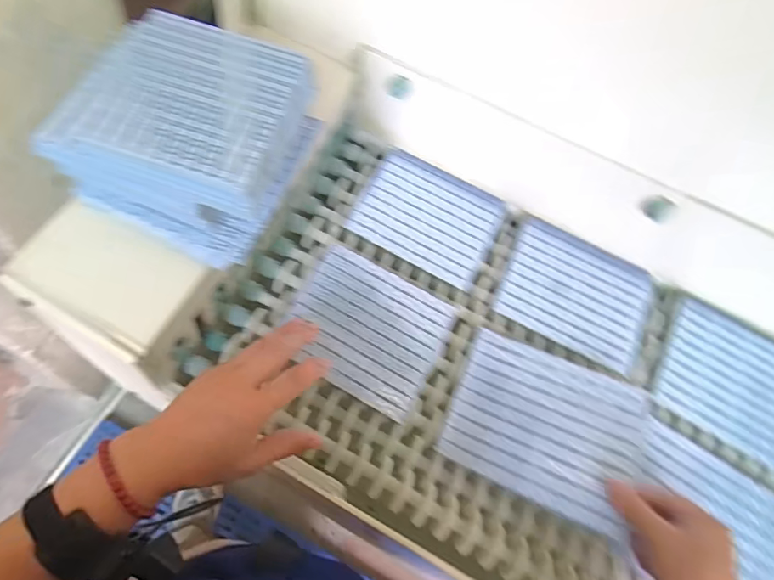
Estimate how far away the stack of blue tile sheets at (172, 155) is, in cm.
43.6
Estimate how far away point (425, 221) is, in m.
0.61
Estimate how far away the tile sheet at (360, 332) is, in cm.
53.9
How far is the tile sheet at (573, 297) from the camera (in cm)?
58.1
